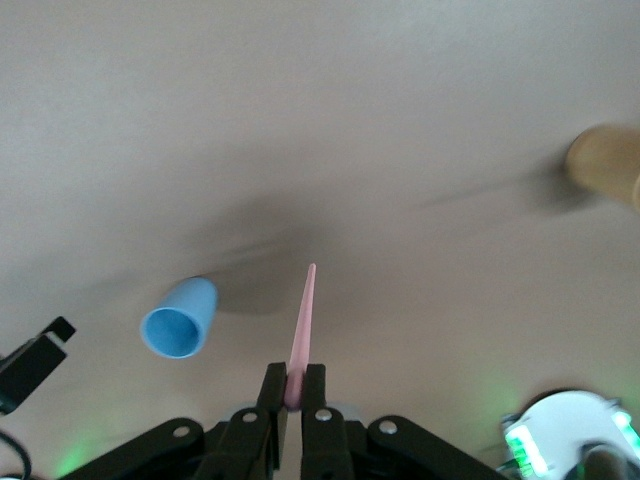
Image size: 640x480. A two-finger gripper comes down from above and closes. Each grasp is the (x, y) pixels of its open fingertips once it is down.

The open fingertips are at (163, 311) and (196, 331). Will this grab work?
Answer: No

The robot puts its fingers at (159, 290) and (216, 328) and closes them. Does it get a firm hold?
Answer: Yes

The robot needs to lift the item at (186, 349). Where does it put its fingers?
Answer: [[149, 304], [209, 337]]

